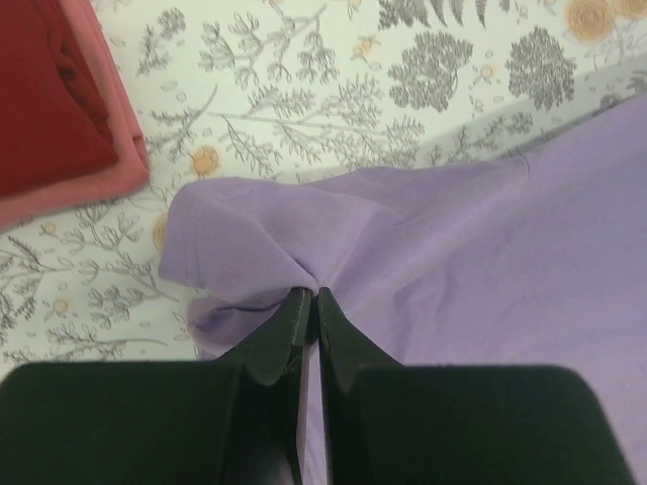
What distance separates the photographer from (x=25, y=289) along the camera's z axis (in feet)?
0.890

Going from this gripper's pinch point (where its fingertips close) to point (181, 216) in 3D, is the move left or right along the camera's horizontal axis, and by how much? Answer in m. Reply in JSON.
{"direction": "left", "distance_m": 0.064}

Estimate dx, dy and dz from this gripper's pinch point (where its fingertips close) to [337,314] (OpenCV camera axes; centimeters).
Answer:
(0.7, 0.1, -3.9)

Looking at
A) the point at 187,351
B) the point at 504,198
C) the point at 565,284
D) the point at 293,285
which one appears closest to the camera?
the point at 293,285

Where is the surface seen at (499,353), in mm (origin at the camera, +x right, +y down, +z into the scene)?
(143, 83, 306)

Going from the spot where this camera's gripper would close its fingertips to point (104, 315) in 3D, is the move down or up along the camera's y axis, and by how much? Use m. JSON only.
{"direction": "down", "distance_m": 0.031}

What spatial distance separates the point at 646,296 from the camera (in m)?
0.317

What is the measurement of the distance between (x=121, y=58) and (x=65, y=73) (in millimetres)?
54

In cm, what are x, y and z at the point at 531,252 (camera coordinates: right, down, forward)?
(16.8, 0.5, 30.7)

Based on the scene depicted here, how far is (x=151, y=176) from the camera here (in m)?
0.278

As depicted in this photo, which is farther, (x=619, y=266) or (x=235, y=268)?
(x=619, y=266)

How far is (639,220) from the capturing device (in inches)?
12.41

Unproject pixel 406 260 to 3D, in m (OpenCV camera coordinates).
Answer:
(0.050, 0.008, 0.217)

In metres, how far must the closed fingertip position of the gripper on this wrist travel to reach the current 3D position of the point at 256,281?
0.029

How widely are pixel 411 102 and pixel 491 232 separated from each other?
11.5 centimetres

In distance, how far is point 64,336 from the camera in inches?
10.82

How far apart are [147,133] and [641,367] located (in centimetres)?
42.7

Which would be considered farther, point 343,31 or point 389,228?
point 343,31

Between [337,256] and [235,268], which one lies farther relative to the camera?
[337,256]

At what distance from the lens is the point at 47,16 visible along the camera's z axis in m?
0.235

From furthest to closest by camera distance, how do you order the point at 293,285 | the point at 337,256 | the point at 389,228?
the point at 389,228
the point at 337,256
the point at 293,285

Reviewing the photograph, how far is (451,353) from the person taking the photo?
30.2cm

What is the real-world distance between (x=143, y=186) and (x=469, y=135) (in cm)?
24.4

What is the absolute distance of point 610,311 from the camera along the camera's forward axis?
0.315m

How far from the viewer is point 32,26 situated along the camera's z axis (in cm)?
22.8

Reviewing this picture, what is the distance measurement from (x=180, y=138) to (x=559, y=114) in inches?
11.45

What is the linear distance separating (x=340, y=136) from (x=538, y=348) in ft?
0.740
